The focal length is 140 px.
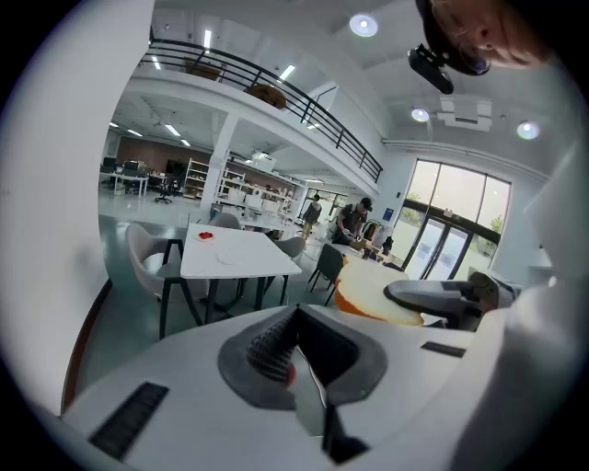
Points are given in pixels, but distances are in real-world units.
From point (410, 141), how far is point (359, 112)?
2021 mm

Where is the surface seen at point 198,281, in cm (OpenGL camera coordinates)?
(-58.0, -28.6, -71.3)

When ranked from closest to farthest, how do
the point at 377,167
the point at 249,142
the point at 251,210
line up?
1. the point at 251,210
2. the point at 249,142
3. the point at 377,167

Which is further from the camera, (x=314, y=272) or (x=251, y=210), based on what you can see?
(x=251, y=210)

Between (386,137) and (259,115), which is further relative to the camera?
(386,137)

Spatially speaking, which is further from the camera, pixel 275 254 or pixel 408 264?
pixel 408 264

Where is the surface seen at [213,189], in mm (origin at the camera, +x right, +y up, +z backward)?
(-1508, 847, -2279)

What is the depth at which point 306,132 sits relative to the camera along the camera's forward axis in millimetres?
2645

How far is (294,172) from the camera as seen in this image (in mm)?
5660

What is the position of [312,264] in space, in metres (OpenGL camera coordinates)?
(0.394, -0.662, -3.010)

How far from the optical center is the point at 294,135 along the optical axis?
2604mm

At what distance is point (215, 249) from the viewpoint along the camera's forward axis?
0.756m

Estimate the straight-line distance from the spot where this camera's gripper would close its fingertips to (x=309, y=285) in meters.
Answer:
2.188

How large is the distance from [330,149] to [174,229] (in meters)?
3.956

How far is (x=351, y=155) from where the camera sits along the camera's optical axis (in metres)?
3.712

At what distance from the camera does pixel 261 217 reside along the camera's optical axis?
3422 millimetres

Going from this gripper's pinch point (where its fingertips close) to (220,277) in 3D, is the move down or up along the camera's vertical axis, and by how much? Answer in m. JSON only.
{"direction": "down", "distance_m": 0.138}

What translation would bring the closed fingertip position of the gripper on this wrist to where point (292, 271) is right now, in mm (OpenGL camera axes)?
(-23, -176, -724)

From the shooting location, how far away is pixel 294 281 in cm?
212.3

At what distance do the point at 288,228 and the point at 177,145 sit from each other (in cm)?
567.1

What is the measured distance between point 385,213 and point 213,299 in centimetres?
552.3

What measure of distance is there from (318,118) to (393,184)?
357.5cm

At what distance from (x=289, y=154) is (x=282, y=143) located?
43.3 cm

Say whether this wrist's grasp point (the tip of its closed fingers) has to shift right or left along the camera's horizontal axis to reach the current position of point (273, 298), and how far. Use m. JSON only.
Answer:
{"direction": "left", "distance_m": 0.260}

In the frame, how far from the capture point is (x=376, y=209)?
4814 millimetres

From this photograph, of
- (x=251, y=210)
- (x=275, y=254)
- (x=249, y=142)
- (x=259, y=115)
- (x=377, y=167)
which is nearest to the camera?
(x=275, y=254)

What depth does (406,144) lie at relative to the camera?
11.602 feet
